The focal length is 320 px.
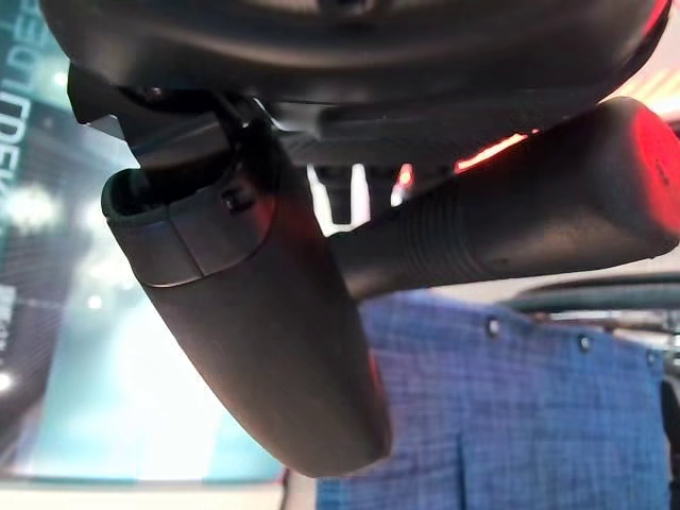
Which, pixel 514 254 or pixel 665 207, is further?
pixel 514 254

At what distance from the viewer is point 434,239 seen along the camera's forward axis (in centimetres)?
11.0

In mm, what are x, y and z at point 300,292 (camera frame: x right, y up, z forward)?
(-9, -6, 71)

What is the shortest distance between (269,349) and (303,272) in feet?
0.065

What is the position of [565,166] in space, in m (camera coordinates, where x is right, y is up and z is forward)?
(0.055, 0.024, 0.078)

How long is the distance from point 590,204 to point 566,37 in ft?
0.135

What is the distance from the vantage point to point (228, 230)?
6.1cm

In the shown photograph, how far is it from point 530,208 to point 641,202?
0.085ft

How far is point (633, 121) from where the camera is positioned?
2.75 inches

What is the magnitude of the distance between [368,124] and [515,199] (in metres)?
0.057

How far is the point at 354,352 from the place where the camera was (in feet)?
0.278

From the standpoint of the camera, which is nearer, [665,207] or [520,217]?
[665,207]

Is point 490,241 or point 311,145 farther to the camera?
point 490,241

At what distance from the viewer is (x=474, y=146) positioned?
0.073m

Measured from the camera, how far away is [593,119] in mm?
74

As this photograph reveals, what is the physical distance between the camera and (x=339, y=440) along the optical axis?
91 mm

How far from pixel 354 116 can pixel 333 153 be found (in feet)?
0.061

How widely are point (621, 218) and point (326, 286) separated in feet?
0.222

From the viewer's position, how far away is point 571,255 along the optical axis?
9.6 centimetres

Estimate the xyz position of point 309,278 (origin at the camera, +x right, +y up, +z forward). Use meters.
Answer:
(-0.007, -0.003, 0.072)

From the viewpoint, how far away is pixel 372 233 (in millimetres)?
109
